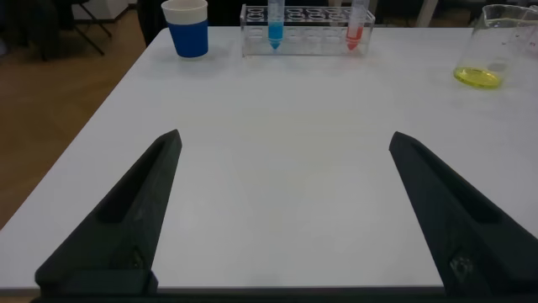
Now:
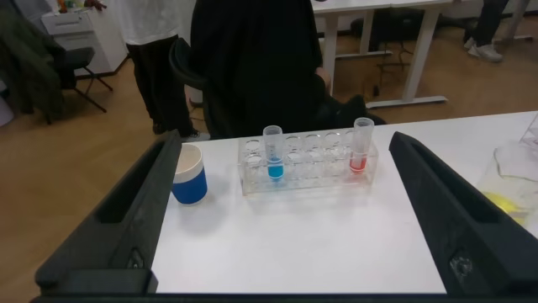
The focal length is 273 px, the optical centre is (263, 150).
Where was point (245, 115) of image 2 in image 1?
hidden
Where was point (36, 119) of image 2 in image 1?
[30, 54]
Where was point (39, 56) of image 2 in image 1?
out of view
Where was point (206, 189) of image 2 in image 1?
[207, 48]
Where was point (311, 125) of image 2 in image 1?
hidden
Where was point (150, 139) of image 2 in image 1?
hidden
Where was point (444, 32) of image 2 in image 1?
[450, 11]
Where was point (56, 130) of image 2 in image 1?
[52, 67]
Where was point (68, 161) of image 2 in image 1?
[63, 94]
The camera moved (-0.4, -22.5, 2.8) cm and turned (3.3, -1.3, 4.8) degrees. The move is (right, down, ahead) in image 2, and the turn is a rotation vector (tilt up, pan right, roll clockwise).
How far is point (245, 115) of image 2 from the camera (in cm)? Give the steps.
Same point in image 1: hidden, so can't triangulate
Depth by eye ≈ 75.5 cm
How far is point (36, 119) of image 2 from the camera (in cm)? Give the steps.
Same point in image 1: (30, 54)
Lens distortion: small
Corrected for the turn = (30, 54) rotated by (-3.3, 1.3, -4.8) degrees = (38, 92)
Parallax in y = 92 - 119 = -27 px
Pixels from centre = 92 - 150 = -58 px
Depth = (focal length * move down - pixels from centre * move ahead) / parallax = (273 * (-22.5) - (-58) * 2.8) / (-27) = (-6142.5 - (-162.4)) / (-27) = -5980.1 / (-27) = 221.5 cm
